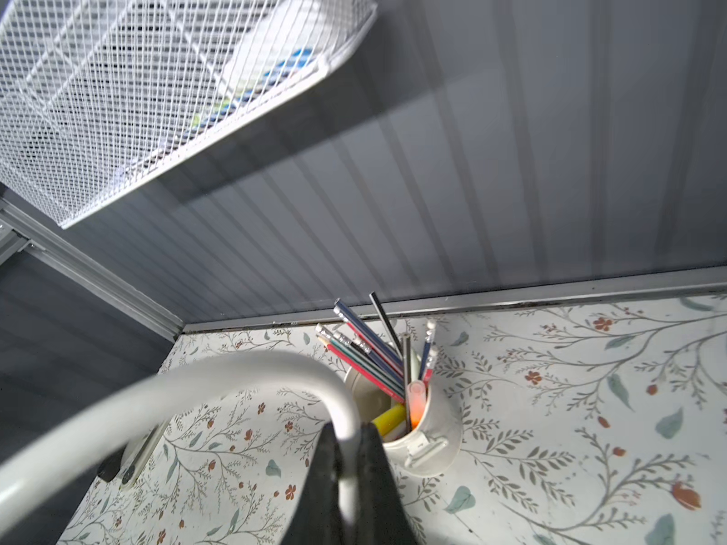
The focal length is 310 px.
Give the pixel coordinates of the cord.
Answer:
(214, 382)

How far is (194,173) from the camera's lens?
1.319 feet

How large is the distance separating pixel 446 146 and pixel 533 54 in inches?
3.59

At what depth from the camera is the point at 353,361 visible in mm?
314

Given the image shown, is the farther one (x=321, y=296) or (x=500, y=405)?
(x=321, y=296)

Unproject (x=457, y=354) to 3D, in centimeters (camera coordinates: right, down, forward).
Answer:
(11.9, 9.7, 39.9)

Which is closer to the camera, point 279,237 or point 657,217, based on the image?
point 657,217

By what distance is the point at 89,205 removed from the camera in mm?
286

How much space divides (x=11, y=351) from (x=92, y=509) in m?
0.327

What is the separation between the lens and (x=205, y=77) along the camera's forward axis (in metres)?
0.215

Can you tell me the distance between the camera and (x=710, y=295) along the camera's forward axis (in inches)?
12.21

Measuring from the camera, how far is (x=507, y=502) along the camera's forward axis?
0.293 m

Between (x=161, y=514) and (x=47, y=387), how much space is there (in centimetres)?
38.7

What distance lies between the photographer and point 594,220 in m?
0.326

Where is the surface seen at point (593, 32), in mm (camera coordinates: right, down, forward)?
(160, -156, 216)

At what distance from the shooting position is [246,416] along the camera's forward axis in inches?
20.10

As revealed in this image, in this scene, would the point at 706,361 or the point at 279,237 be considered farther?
the point at 279,237

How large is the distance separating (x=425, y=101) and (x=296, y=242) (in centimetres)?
26.8
